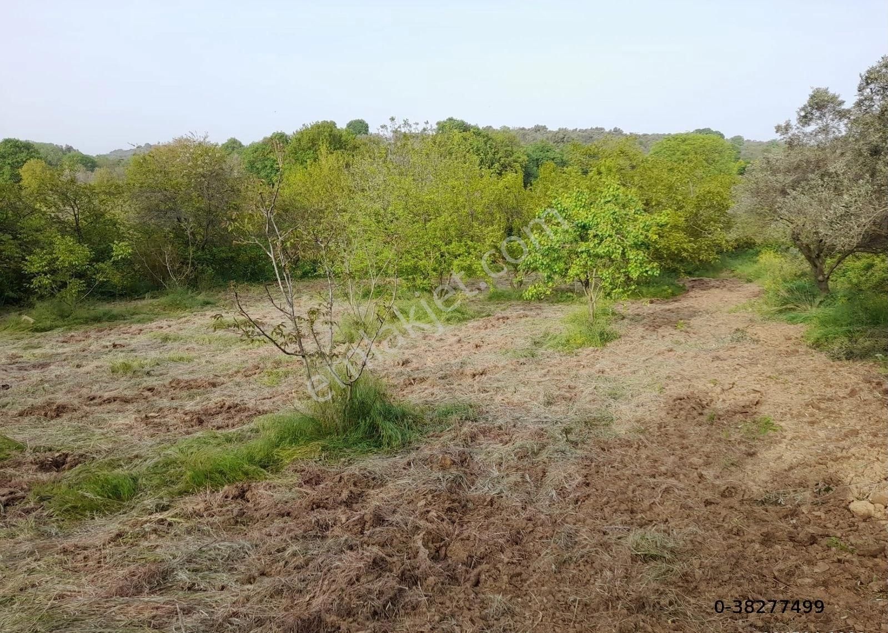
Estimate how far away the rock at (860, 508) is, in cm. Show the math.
Endpoints: (848, 509), (875, 509)
True size ≈ 16.7 cm
Apparent size = 875 - 848 = 27 px
Focal length ≈ 490 px
Depth = focal length * true size / apparent size = 490 * 16.7 / 27 = 303.1 cm
